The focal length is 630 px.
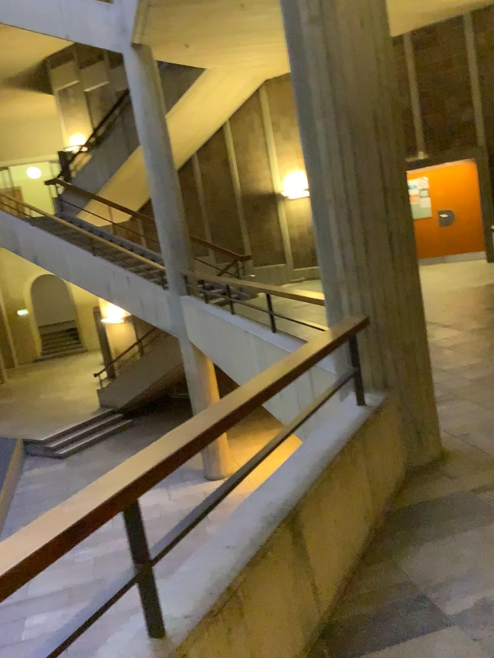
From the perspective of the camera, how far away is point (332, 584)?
245 centimetres

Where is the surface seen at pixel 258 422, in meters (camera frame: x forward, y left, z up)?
(2.32, -0.04, -0.34)

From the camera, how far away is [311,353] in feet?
8.35

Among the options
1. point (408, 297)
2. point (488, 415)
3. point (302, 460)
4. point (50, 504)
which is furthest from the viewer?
point (488, 415)

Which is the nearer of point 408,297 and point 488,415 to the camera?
point 408,297

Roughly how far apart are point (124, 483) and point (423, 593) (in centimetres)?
143

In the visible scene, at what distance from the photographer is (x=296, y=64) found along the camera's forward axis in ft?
10.4

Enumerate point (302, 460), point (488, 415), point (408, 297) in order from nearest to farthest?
point (302, 460)
point (408, 297)
point (488, 415)

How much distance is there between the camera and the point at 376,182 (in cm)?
320

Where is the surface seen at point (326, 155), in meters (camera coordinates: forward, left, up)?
(3.21, -0.41, 0.89)

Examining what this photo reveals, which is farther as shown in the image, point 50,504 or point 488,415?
point 488,415

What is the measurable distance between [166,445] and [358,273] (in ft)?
6.11

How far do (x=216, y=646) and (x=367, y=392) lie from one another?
184 centimetres

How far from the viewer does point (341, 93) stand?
3116 mm

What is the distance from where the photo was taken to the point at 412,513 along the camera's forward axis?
2.97 metres

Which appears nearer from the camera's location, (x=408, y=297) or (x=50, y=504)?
(x=50, y=504)

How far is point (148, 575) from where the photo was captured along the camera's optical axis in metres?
1.60

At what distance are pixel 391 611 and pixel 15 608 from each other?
4.92ft

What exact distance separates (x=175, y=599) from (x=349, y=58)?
257 cm

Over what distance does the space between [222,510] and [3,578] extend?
1137mm

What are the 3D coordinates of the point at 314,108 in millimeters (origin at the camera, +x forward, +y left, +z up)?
(3183, -341, 1119)

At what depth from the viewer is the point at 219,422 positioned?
193 centimetres

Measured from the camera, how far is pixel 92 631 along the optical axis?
157cm
